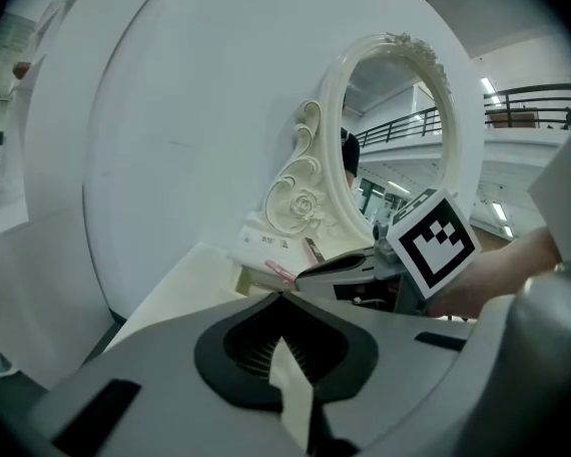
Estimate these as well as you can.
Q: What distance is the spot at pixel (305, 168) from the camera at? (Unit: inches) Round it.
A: 13 inches
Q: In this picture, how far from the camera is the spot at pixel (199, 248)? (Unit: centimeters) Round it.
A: 37 centimeters
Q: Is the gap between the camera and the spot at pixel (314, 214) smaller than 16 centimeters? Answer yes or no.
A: no
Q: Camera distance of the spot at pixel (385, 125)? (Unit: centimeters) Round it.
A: 362 centimeters
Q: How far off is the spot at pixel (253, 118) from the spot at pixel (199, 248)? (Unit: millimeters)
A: 363 millimeters
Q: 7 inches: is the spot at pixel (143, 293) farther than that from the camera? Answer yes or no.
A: yes
